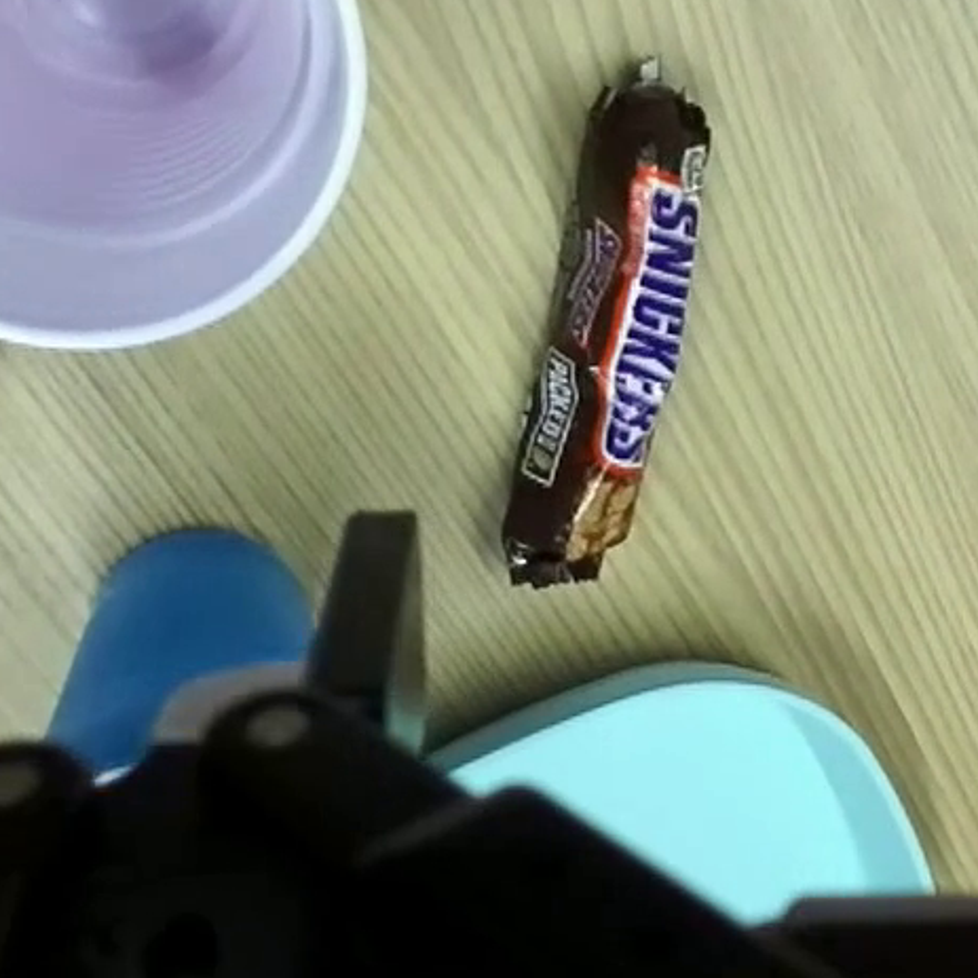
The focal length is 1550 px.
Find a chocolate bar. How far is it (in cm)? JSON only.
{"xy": [613, 347], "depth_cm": 37.4}
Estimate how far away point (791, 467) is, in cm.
43.0
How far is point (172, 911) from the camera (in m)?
0.12
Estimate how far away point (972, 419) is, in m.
0.43
